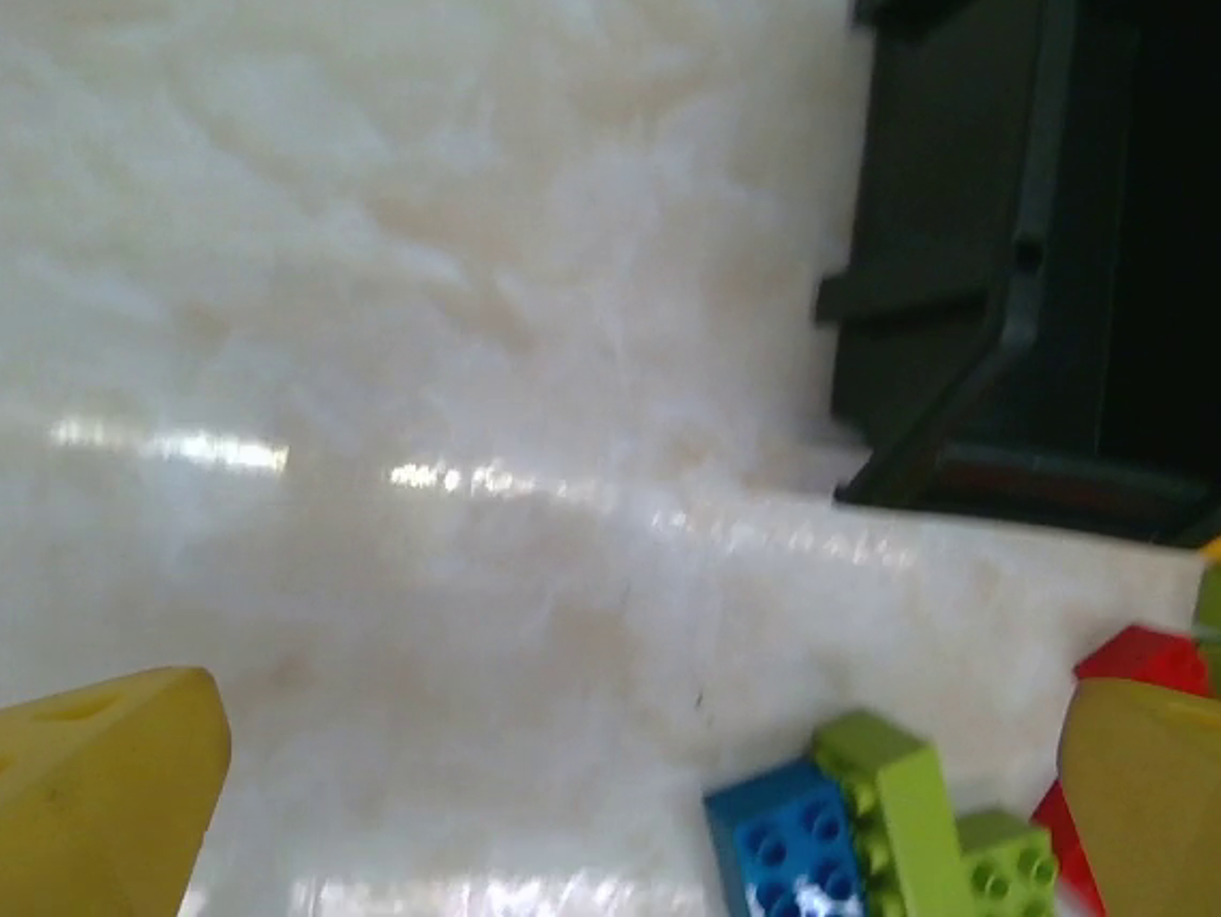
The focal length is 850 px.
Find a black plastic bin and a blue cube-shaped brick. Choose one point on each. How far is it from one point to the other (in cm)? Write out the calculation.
Black plastic bin: pixel (1082, 305), depth ~ 27.2 cm
Blue cube-shaped brick: pixel (782, 840), depth ~ 21.0 cm
Offset in the image plane ~ 17.9 cm
Depth offset = 27.2 - 21.0 = 6.2 cm
Straight-line distance = sqrt(offset in the image plane**2 + depth offset**2) = sqrt(17.9**2 + 6.2**2) = 18.9 cm
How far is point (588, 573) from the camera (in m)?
0.219
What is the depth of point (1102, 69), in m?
0.276
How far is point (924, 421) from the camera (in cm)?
19.0
